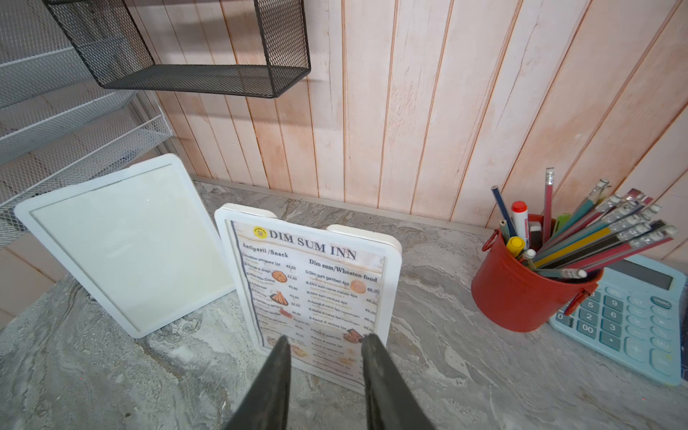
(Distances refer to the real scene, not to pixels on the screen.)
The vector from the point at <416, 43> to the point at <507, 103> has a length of 154 mm.
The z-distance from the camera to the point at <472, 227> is 468 mm.
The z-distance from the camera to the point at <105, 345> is 366 mm.
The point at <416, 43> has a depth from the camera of 342 mm.
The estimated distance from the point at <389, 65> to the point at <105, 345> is 591 mm.
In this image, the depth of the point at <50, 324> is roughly 400 mm.
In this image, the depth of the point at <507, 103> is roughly 349 mm.
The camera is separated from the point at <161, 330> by 375 mm.
